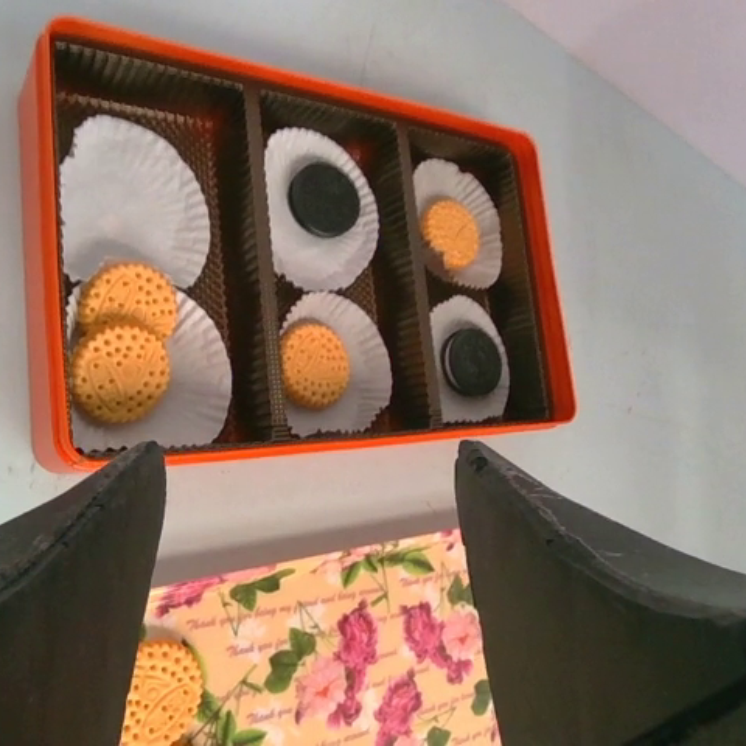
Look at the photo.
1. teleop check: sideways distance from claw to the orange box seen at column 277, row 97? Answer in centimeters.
1.8 cm to the left
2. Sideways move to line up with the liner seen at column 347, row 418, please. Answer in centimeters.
2.1 cm to the right
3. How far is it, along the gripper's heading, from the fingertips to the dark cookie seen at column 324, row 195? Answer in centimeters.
25.9 cm
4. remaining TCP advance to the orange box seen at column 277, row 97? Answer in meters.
0.265 m
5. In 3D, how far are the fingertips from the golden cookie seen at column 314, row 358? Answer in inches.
9.3 in
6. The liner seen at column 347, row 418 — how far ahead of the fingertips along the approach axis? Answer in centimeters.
14.8 cm
